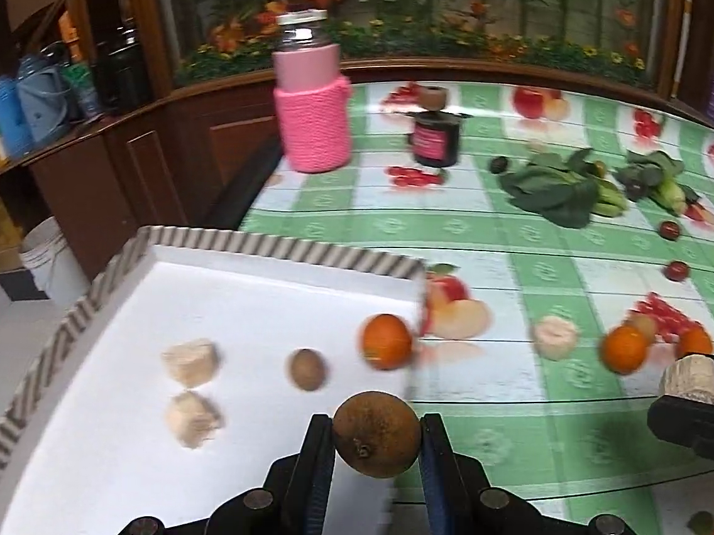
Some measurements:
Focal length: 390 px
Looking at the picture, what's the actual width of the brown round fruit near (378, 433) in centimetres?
2.5 centimeters.

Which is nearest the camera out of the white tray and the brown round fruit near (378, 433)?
The brown round fruit.

